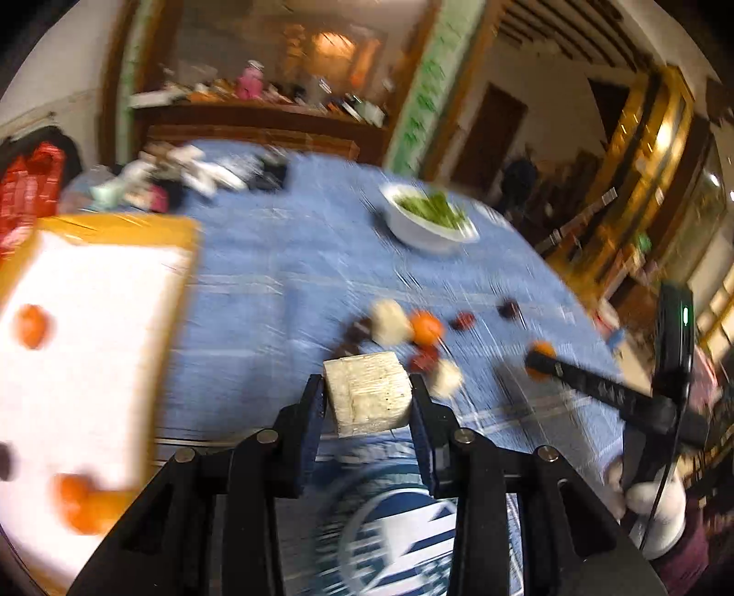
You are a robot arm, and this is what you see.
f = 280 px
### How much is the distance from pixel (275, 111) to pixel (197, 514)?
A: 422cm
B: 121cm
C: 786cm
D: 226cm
B

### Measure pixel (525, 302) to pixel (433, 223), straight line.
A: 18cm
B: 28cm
A

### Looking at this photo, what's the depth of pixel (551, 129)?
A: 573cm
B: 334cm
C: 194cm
B

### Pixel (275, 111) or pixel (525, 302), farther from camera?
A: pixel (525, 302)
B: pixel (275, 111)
B

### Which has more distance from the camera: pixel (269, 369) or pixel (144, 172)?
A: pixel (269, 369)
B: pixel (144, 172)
B

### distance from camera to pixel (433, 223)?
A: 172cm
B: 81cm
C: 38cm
C

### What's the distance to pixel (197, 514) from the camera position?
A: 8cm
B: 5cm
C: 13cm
B

